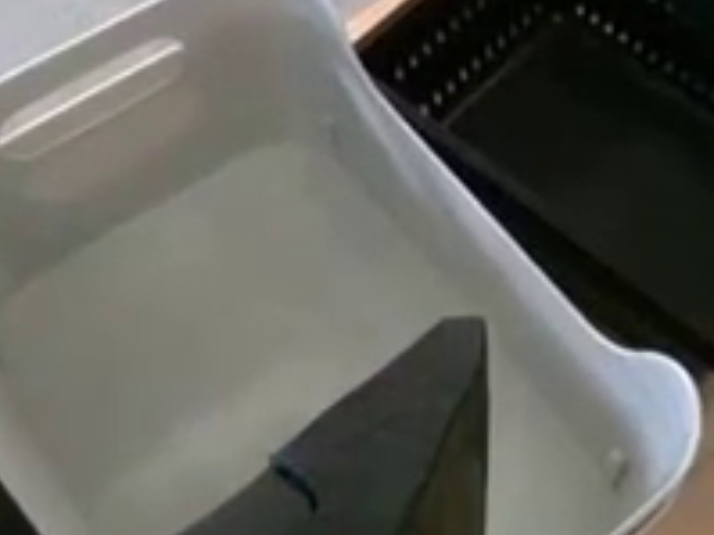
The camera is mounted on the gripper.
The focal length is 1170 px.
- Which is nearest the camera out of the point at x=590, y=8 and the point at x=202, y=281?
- The point at x=202, y=281.
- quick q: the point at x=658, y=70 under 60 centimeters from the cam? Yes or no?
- Yes.
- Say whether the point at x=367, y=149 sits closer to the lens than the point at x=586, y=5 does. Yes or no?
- Yes.
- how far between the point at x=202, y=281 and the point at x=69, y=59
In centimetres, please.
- 8.9 centimeters.
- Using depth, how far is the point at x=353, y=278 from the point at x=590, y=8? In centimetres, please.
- 16.2 centimeters.
